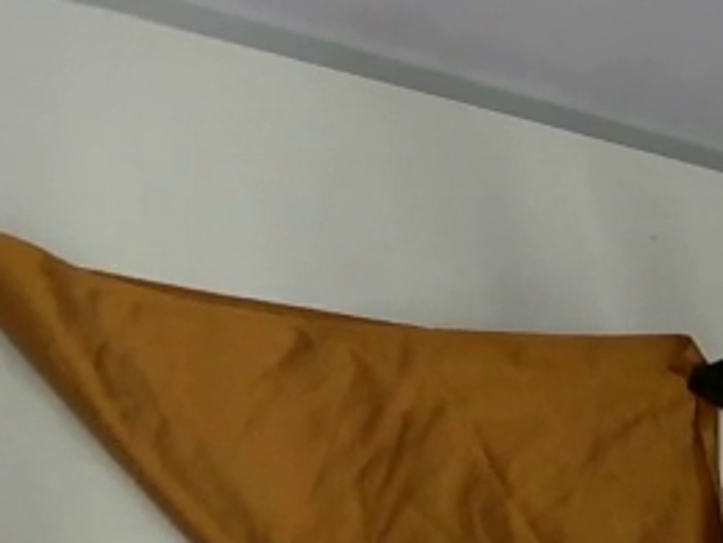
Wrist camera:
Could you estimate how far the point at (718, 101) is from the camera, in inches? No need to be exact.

34 inches

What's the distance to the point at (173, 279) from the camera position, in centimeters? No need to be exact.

59 centimeters

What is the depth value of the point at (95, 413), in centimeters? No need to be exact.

52 centimeters

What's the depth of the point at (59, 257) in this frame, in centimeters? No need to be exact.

55 centimeters

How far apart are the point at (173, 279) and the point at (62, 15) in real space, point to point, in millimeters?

167 millimeters

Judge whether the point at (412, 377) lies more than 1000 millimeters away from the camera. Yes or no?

no

